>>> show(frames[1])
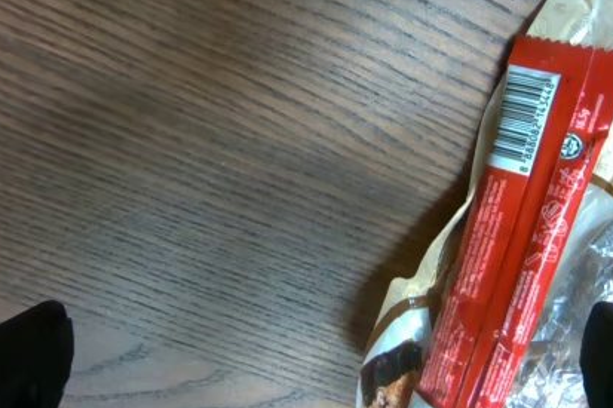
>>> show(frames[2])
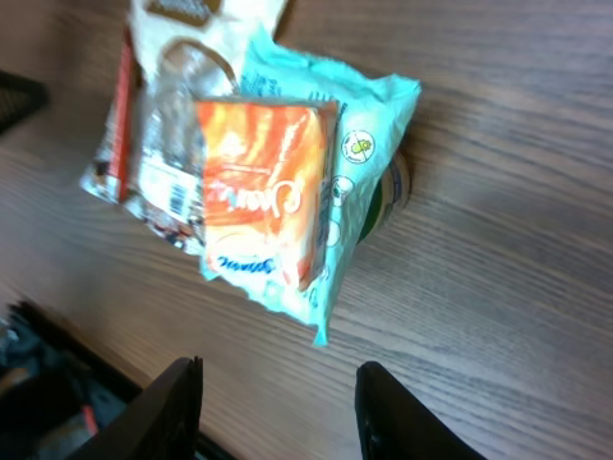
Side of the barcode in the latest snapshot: left.
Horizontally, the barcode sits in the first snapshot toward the right.
